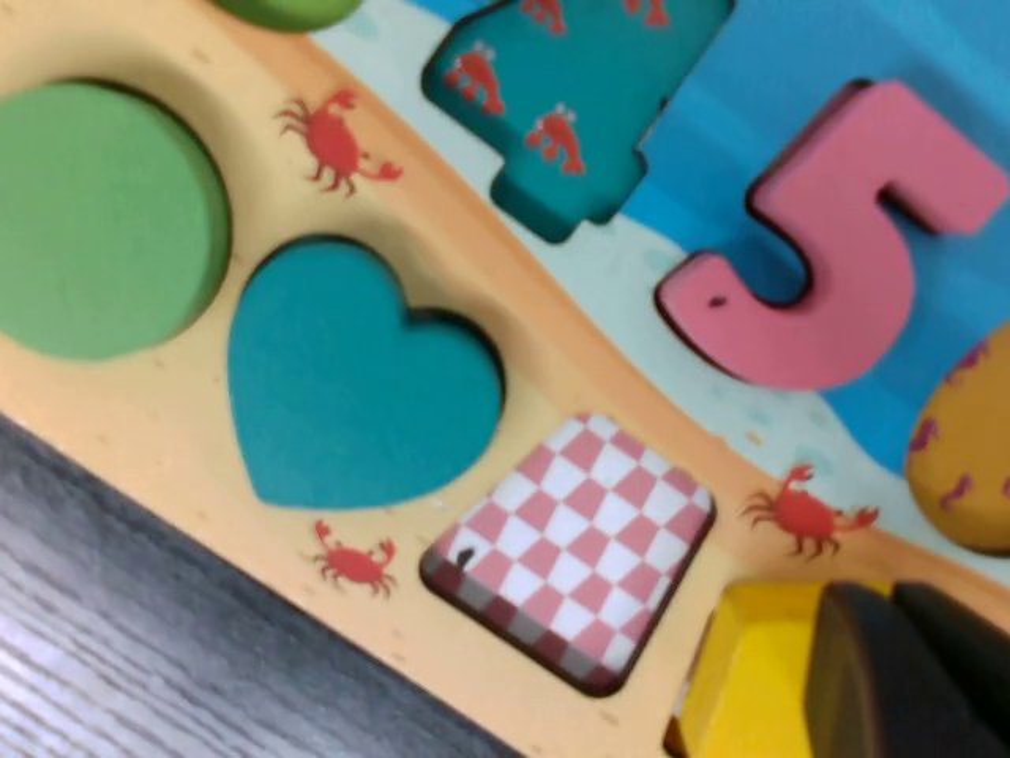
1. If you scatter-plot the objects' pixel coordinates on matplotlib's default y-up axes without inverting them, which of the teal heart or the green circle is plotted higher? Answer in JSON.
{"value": "the teal heart"}
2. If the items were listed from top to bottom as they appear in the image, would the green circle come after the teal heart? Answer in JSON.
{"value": "no"}
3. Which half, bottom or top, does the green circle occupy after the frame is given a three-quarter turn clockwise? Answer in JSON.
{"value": "bottom"}
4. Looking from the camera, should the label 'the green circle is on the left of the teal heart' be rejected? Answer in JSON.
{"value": "no"}
